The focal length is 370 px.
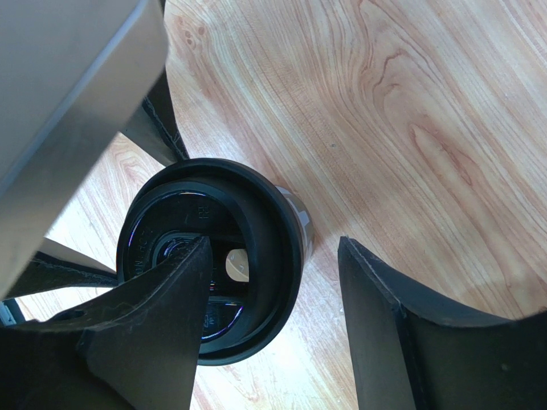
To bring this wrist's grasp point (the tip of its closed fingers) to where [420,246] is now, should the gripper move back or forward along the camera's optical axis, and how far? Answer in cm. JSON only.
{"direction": "forward", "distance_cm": 7.3}

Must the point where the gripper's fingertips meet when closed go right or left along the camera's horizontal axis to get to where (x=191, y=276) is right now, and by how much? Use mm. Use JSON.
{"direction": "left", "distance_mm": 26}

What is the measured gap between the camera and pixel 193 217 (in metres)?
0.150

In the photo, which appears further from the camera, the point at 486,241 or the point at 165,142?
the point at 486,241

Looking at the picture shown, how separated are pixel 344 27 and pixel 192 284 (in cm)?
18.8

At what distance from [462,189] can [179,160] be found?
160 millimetres

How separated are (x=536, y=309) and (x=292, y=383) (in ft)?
0.522

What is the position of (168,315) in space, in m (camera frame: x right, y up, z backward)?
(-0.026, -0.028, -0.092)

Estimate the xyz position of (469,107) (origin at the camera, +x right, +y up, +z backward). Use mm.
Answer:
(112, 56, -208)

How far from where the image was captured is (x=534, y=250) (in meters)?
0.204

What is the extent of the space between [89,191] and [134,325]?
25.9cm

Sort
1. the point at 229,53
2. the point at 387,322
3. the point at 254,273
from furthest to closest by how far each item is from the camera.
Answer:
the point at 229,53, the point at 254,273, the point at 387,322

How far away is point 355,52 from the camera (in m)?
0.225

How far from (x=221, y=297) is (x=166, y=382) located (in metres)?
0.054

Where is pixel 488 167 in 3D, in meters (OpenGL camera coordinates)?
(0.123, 0.022, -0.208)

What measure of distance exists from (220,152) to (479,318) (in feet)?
0.694

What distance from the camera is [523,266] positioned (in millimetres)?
206

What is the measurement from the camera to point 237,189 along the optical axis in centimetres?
14.8

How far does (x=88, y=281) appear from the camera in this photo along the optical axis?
14.5cm

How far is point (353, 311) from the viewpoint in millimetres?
119

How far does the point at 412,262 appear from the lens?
0.737 ft

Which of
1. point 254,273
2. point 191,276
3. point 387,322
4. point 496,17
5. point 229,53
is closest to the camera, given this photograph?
point 387,322

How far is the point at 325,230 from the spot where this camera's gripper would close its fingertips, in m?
0.096

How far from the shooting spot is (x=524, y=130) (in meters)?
0.201

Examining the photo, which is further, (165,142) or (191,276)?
(165,142)

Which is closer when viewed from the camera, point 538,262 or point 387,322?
point 387,322

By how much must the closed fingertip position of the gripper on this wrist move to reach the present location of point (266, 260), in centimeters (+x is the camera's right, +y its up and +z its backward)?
(-0.3, -0.5, 0.9)
